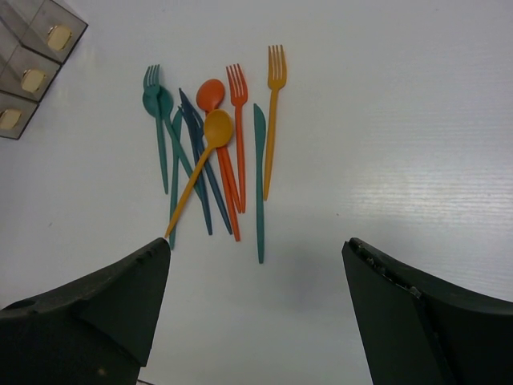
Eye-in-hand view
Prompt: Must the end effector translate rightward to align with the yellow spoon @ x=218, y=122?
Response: no

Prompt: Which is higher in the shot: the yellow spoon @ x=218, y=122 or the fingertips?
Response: In the shot, the yellow spoon @ x=218, y=122 appears higher than the fingertips.

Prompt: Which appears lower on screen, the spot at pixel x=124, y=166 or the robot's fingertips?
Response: In the image, the robot's fingertips appear lower than the spot at pixel x=124, y=166.

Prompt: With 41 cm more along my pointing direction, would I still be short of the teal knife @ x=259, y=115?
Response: no

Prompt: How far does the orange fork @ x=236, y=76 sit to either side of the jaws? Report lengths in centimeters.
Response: Around 2.5 cm to the left.

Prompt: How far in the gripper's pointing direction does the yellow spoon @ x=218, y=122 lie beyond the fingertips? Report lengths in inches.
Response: 9.1 in in the pointing direction.

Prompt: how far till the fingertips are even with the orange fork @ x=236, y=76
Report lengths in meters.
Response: 0.284 m in the pointing direction.

